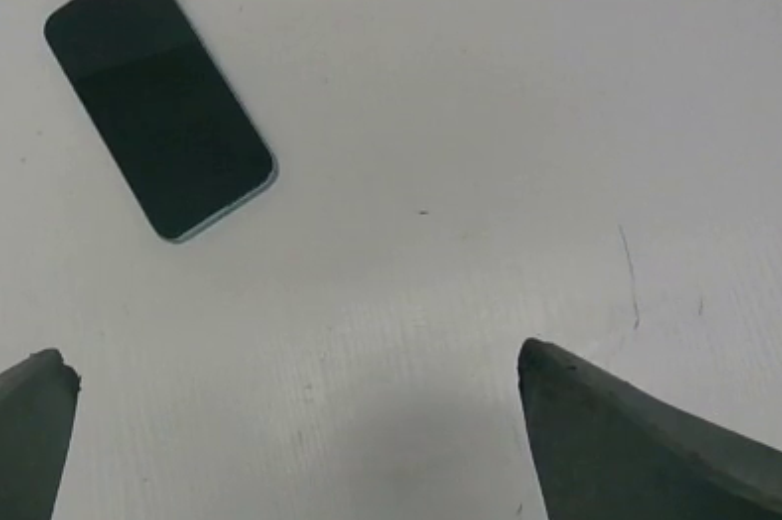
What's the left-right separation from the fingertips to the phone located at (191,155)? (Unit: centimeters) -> 5.3 centimeters to the left.
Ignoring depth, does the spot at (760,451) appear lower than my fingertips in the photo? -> Yes.
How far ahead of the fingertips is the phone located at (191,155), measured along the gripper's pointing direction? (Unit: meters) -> ~0.201 meters.
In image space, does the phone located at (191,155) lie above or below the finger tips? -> Above.
